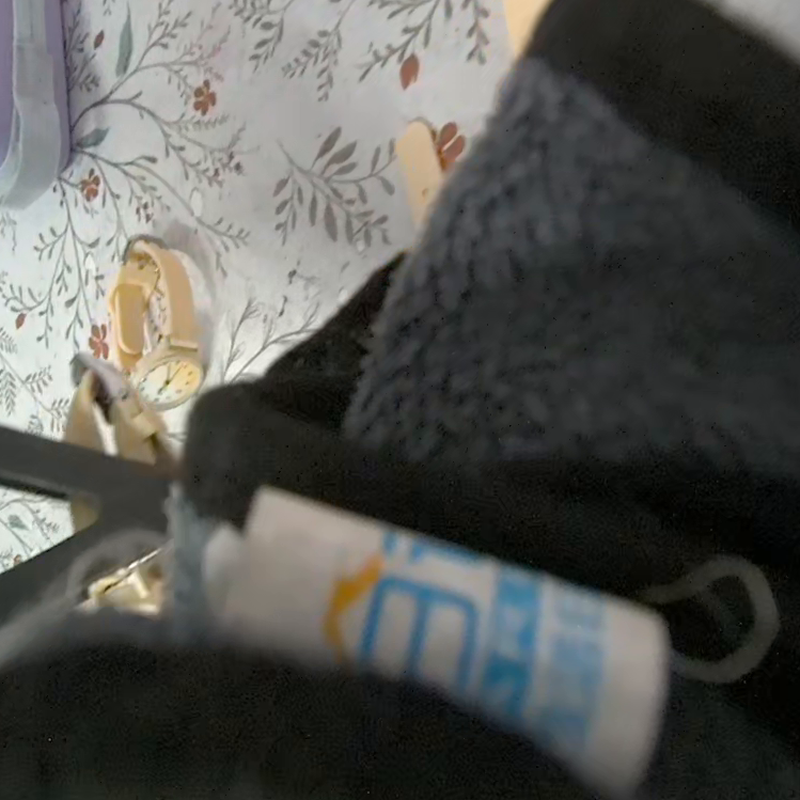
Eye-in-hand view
Using depth, how far is the watch located at (155, 341) from the smooth white label located at (468, 617)? Answer in a sentence. Answer: Measured in 3D, the distance from the watch located at (155, 341) to the smooth white label located at (468, 617) is 27.9 cm.
The watch located at (155, 341), length end to end? Answer in a sentence. Answer: The physical length of the watch located at (155, 341) comes to roughly 7.4 cm.
Work out which of the watch located at (155, 341) and the smooth white label is closer to the camera. Answer in a sentence. Answer: Of the watch located at (155, 341) and the smooth white label, nearest the camera position is the smooth white label.
